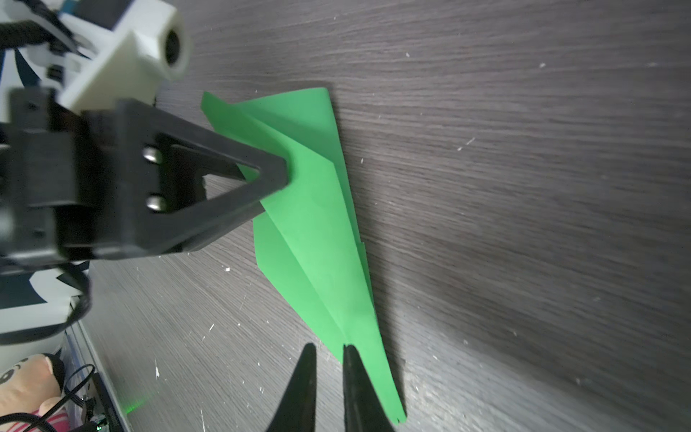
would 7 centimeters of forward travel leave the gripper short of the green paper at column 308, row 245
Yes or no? No
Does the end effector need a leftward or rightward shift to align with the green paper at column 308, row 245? Left, no doubt.
